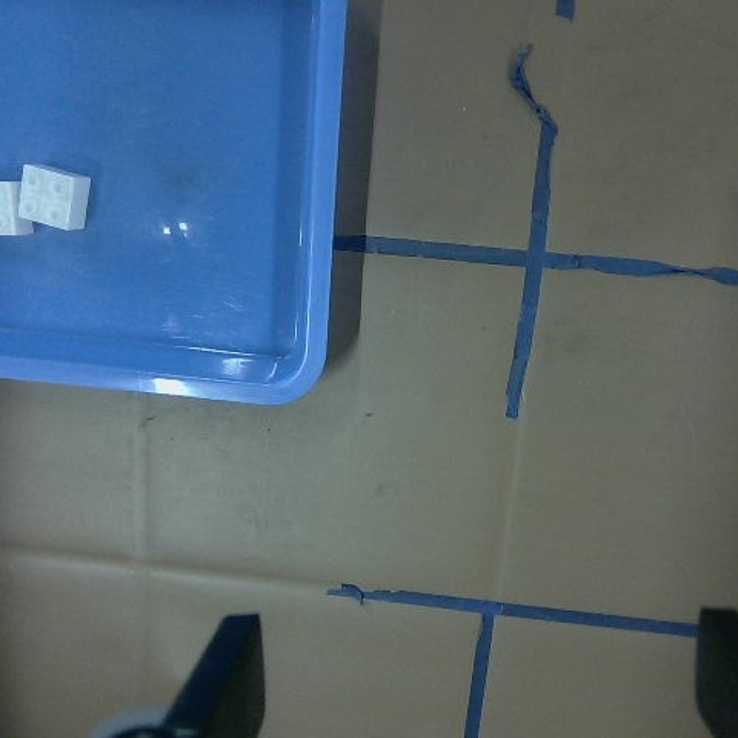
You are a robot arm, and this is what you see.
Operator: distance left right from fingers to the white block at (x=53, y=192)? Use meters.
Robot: My estimate is 0.233 metres to the left.
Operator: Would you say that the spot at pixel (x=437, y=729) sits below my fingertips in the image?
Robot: Yes.
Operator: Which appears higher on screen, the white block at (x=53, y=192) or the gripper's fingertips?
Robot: In the frame, the white block at (x=53, y=192) appears higher than the gripper's fingertips.
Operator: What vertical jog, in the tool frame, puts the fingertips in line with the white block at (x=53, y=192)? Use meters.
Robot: Estimate: 0.132 metres up.
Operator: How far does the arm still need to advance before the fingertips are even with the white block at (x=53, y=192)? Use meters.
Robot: 0.280 metres more.
